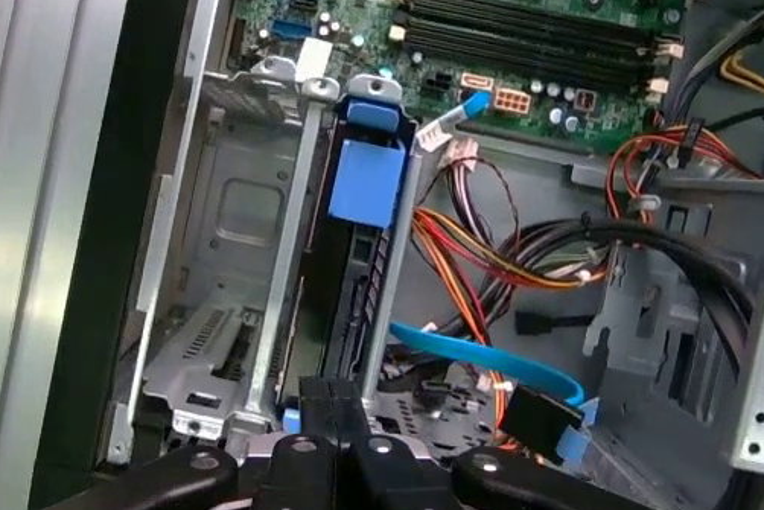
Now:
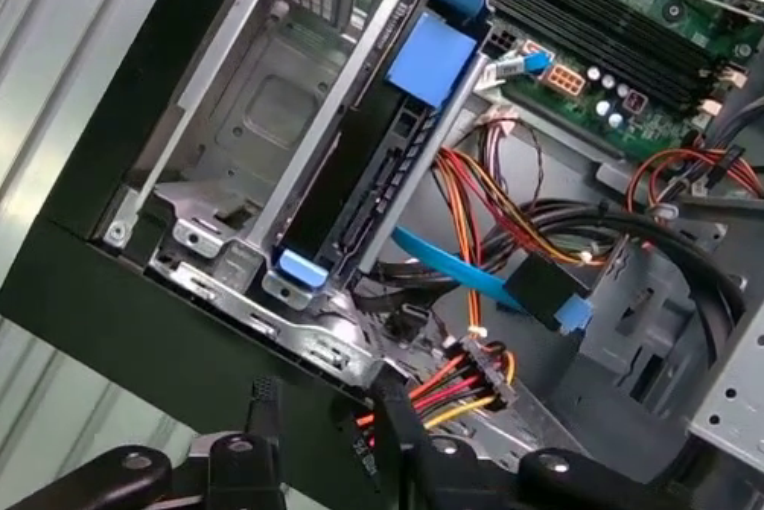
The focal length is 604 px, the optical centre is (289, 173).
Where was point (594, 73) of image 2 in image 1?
[537, 86]
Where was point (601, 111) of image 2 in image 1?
[556, 119]
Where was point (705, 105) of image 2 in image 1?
[652, 85]
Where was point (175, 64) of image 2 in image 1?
[121, 276]
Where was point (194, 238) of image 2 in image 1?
[194, 425]
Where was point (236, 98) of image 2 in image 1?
[203, 212]
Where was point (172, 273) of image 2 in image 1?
hidden
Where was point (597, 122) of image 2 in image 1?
[555, 129]
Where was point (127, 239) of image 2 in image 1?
[129, 453]
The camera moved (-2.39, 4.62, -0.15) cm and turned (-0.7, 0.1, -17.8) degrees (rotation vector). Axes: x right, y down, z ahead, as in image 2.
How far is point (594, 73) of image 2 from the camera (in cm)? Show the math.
Same point in image 1: (537, 86)
Lens distortion: small
Without the rotation = (537, 86) rotated by (0.7, -0.1, 17.8) degrees = (552, 159)
Parallax in y = 159 − 73 = 86 px
Pixels from centre = 159 − 173 = -14 px
Depth = (focal length × move down − pixels from centre × move ahead) ÷ parallax = (604 × 4.62 − (-14) × (-0.15)) ÷ 86 = (2790.48 − 2.1) ÷ 86 = 2788.38 ÷ 86 = 32.4 cm
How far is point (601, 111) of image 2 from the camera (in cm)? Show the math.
Same point in image 1: (556, 119)
Lens distortion: small
Without the rotation = (556, 119) rotated by (0.7, -0.1, 17.8) degrees = (560, 196)
Parallax in y = 196 − 111 = 85 px
Pixels from centre = 196 − 173 = 23 px
Depth = (focal length × move down − pixels from centre × move ahead) ÷ parallax = (604 × 4.62 − 23 × (-0.15)) ÷ 85 = (2790.48 − (-3.45)) ÷ 85 = 2793.93 ÷ 85 = 32.9 cm
